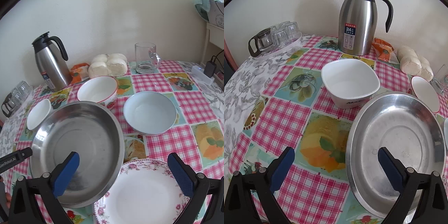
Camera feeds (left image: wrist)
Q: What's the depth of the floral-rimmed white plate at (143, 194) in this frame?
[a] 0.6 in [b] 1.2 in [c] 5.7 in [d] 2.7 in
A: c
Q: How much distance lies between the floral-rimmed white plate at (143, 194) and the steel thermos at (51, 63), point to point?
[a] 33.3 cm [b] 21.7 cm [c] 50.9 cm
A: c
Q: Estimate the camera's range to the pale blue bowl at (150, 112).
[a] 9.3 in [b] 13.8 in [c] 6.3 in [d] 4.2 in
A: a
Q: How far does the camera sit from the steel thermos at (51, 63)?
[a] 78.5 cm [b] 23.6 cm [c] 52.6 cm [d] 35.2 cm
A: d
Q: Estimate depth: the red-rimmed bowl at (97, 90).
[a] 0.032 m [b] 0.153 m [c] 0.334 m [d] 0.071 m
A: c
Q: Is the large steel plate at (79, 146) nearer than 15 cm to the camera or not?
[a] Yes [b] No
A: b
